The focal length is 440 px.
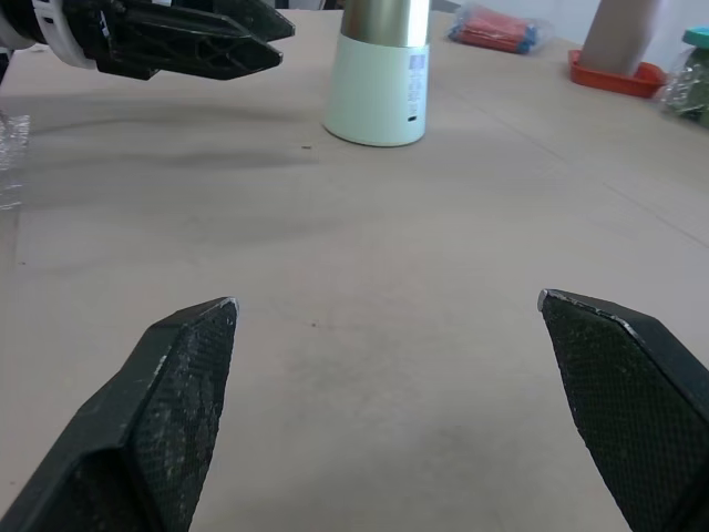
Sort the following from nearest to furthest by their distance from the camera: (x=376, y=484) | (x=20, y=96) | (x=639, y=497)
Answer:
(x=639, y=497) < (x=376, y=484) < (x=20, y=96)

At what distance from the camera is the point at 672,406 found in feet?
0.20

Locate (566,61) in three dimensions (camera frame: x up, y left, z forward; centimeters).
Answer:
(28.8, -29.4, 60.2)

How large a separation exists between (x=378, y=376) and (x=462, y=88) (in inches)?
15.02

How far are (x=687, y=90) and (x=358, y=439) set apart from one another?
0.48m

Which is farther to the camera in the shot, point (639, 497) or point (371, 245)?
point (371, 245)

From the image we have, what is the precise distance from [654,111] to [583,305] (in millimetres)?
500

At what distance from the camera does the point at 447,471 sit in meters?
0.14

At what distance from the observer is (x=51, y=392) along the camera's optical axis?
0.14 m

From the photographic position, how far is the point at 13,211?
21.7 cm

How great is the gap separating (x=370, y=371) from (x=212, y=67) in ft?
0.60

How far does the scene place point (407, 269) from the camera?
0.21 metres

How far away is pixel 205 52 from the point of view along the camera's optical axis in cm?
22.4

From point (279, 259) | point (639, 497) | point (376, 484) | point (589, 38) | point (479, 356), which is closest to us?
point (639, 497)

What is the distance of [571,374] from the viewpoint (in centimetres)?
8.8

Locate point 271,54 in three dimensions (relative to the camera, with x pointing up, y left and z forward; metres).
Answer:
(0.117, 0.047, 0.238)

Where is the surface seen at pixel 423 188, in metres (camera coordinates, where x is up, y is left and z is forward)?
(0.050, -0.043, 0.278)

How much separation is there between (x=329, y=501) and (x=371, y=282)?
0.331ft

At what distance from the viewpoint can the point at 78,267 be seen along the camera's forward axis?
7.48 inches

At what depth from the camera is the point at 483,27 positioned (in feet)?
1.98

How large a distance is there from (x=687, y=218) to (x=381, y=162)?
20.3cm

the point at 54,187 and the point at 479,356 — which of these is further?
the point at 54,187

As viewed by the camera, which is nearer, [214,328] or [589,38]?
[214,328]
